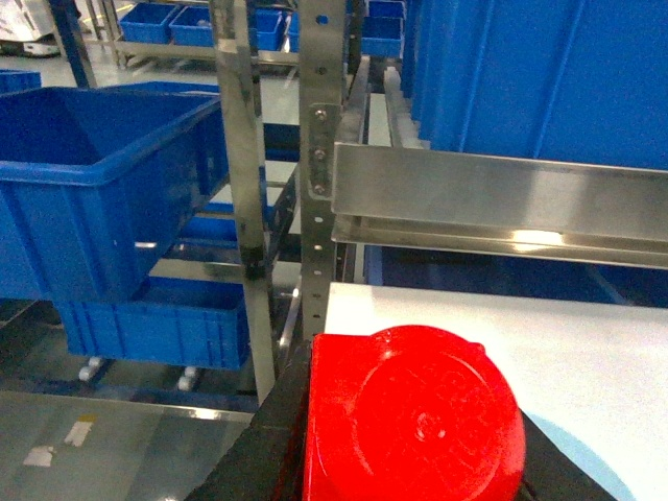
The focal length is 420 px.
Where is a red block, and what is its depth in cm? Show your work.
Pixel: (412, 418)
Endpoints: (308, 413), (520, 413)
Size in pixels = 520 − 308 = 212 px
True size ≈ 3.2 cm
Depth = focal length × true size / size in pixels = 420 × 3.2 / 212 = 6.3 cm
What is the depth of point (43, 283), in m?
0.469
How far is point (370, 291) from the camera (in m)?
0.478
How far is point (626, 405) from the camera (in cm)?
37.2
